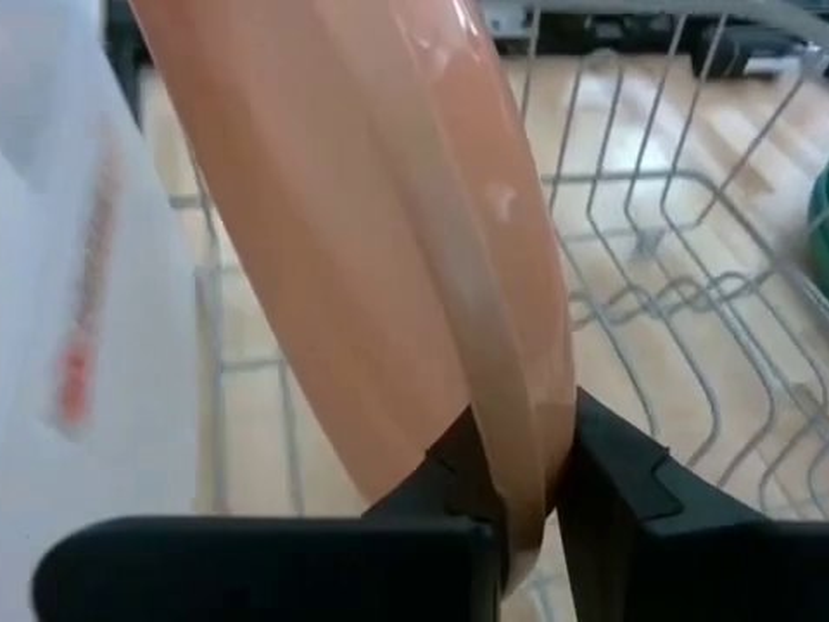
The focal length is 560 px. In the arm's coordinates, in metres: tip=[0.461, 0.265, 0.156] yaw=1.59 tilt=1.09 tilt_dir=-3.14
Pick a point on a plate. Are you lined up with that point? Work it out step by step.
Plate: at (367, 225)
Where the gripper would land if it went straight down: (528, 413)
Gap right in the image ~ -0.038 m
Gap up in the image ~ 0.053 m
Image right, in the arm's axes = (cos(yaw), sin(yaw)) = (cos(1.59), sin(1.59)) = (-0.019, 1.000)
Image up, in the arm's axes = (-sin(yaw), cos(yaw)) = (-1.000, -0.019)
Move = gap right * image right + gap up * image up = -0.038 * (-0.019, 1.000) + 0.053 * (-1.000, -0.019) = (-0.052, -0.039) m
New position = tip + move = (0.461, 0.265) + (-0.052, -0.039) = (0.409, 0.226) m
Distance to move = sqrt((-0.052)**2 + (-0.039)**2) = 0.065 m
Lined up (within 0.02 m)? 0.065 >= 0.02, so no
